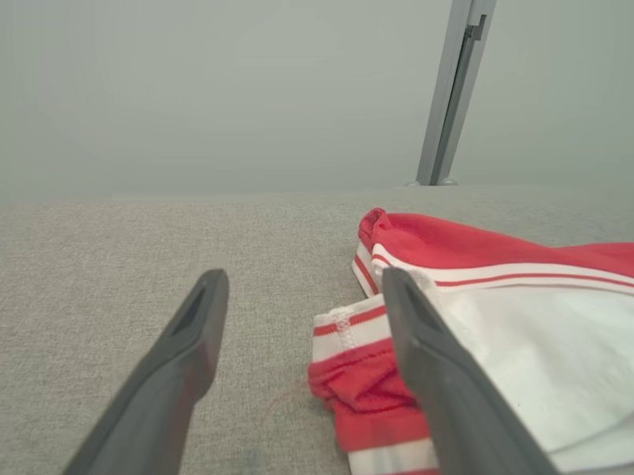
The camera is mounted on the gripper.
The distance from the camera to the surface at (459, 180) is 28.8 inches.
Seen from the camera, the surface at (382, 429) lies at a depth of 5.5 inches.
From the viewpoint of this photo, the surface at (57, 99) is 22.0 inches away.
